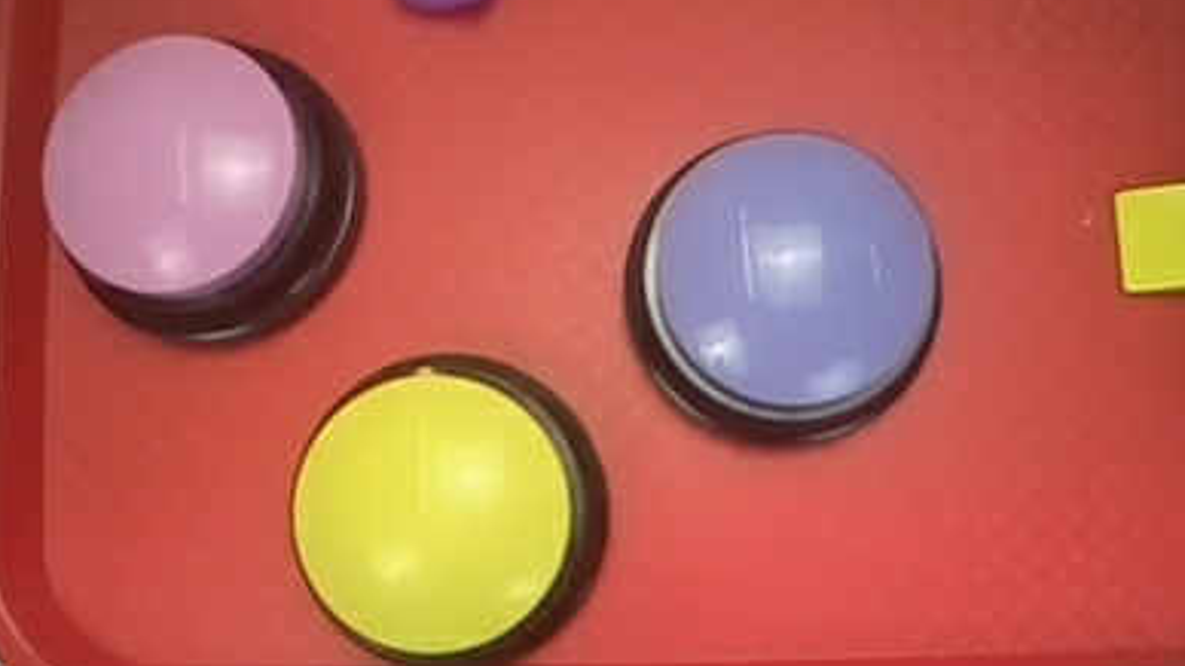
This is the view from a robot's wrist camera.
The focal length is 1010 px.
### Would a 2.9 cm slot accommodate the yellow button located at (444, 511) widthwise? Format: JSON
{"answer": false}

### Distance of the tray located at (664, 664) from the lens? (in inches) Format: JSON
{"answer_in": 11.2}

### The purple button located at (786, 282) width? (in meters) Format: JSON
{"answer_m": 0.079}

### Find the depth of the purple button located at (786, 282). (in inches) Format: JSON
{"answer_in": 10.3}

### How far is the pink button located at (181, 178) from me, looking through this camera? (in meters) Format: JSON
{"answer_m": 0.258}

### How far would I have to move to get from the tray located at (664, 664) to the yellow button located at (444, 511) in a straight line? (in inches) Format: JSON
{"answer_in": 3.1}

